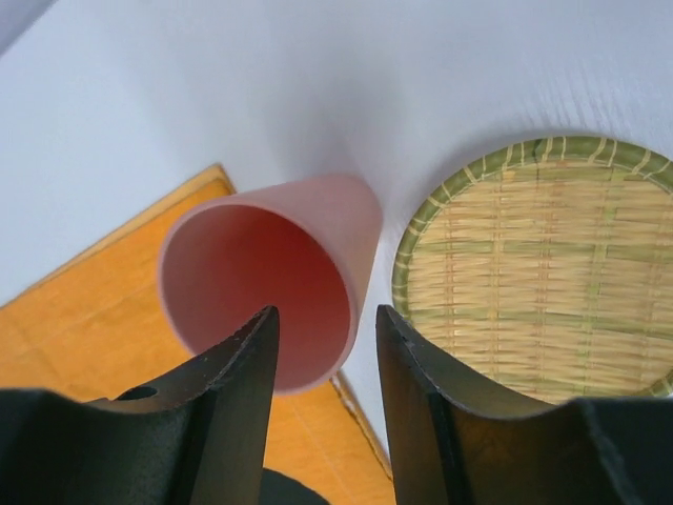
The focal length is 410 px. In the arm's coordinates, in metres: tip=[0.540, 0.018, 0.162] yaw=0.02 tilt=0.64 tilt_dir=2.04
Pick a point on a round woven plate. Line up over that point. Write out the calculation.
Round woven plate: pixel (533, 270)
Going straight down, the gripper lands at: (377, 246)
Offset right in the image ≈ 0.088 m
Offset up in the image ≈ -0.016 m
Image right, in the arm's axes = (cos(yaw), sin(yaw)) = (cos(0.02), sin(0.02)) = (1.000, 0.020)
Image up, in the arm's axes = (-sin(yaw), cos(yaw)) = (-0.020, 1.000)
Move = offset right × image right + offset up × image up = 0.088 × (1.000, 0.020) + (-0.016) × (-0.020, 1.000) = (0.088, -0.014) m
New position = tip + move = (0.540, 0.018) + (0.088, -0.014) = (0.628, 0.004) m
Distance to move = √(0.088² + (-0.014)²) = 0.089 m
Lined up before moving (within 0.02 m)? 0.089 ≥ 0.02, so no
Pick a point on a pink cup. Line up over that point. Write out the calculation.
Pink cup: pixel (244, 267)
Going straight down, the gripper lands at: (377, 246)
Offset right in the image ≈ -0.061 m
Offset up in the image ≈ -0.007 m
Image right, in the arm's axes = (cos(yaw), sin(yaw)) = (cos(0.02), sin(0.02)) = (1.000, 0.020)
Image up, in the arm's axes = (-sin(yaw), cos(yaw)) = (-0.020, 1.000)
Move = offset right × image right + offset up × image up = -0.061 × (1.000, 0.020) + (-0.007) × (-0.020, 1.000) = (-0.061, -0.008) m
New position = tip + move = (0.540, 0.018) + (-0.061, -0.008) = (0.479, 0.010) m
Distance to move = √((-0.061)² + (-0.008)²) = 0.062 m
Lined up before moving (within 0.02 m)? 0.062 ≥ 0.02, so no
